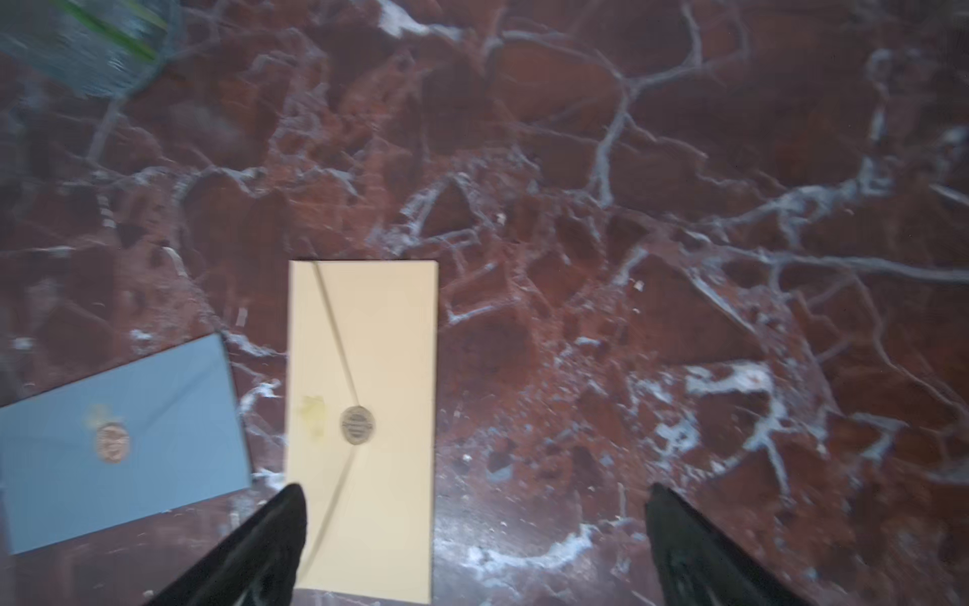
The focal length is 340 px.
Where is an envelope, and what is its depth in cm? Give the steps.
Position in the image: (368, 483)
Endpoints: (287, 429), (433, 432)
Apparent size = sqrt((433 - 287)**2 + (432 - 429)**2) = 146 px
Physical size ~ 11.1 cm
Distance = focal length * physical size / apparent size = 340 * 11.1 / 146 = 25.8 cm
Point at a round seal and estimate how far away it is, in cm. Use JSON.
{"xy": [355, 419], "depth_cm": 24.8}
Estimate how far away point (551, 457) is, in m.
0.230
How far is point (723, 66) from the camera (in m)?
0.231
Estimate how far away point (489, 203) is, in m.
0.245
